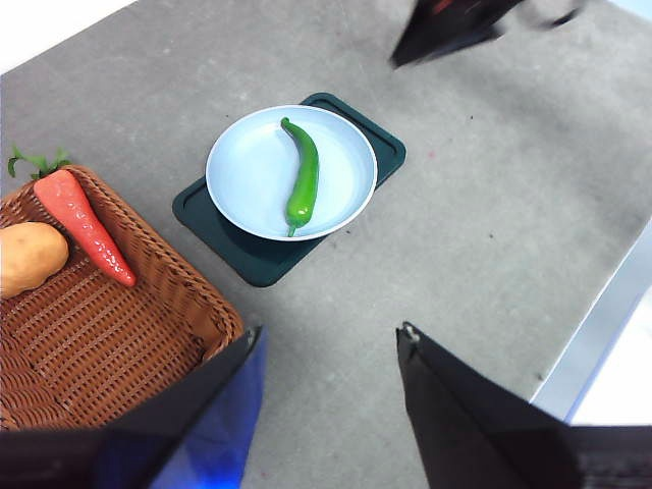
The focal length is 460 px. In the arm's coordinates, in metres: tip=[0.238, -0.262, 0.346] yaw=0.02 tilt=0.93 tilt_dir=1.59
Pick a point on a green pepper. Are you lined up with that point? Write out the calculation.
Green pepper: pixel (300, 208)
Going straight down, the gripper lands at: (336, 477)
Error right in the picture ~ -0.038 m
Error up in the picture ~ 0.263 m
Picture right, in the arm's axes = (cos(yaw), sin(yaw)) = (cos(0.02), sin(0.02)) = (1.000, 0.020)
Picture up, in the arm's axes = (-sin(yaw), cos(yaw)) = (-0.020, 1.000)
Move = error right * picture right + error up * picture up = -0.038 * (1.000, 0.020) + 0.263 * (-0.020, 1.000) = (-0.043, 0.262) m
Target = tip + move = (0.238, -0.262) + (-0.043, 0.262) = (0.195, 0.000) m
Length of the move = sqrt((-0.043)**2 + 0.262**2) = 0.266 m
Lined up (within 0.02 m)? 0.266 >= 0.02, so no
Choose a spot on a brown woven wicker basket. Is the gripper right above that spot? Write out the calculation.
Brown woven wicker basket: pixel (92, 345)
Going straight down, the gripper lands at: (336, 477)
Error right in the picture ~ -0.235 m
Error up in the picture ~ 0.113 m
Picture right, in the arm's axes = (cos(yaw), sin(yaw)) = (cos(0.02), sin(0.02)) = (1.000, 0.020)
Picture up, in the arm's axes = (-sin(yaw), cos(yaw)) = (-0.020, 1.000)
Move = error right * picture right + error up * picture up = -0.235 * (1.000, 0.020) + 0.113 * (-0.020, 1.000) = (-0.237, 0.108) m
Target = tip + move = (0.238, -0.262) + (-0.237, 0.108) = (0.001, -0.154) m
Length of the move = sqrt((-0.237)**2 + 0.108**2) = 0.260 m
Lined up (within 0.02 m)? 0.260 >= 0.02, so no
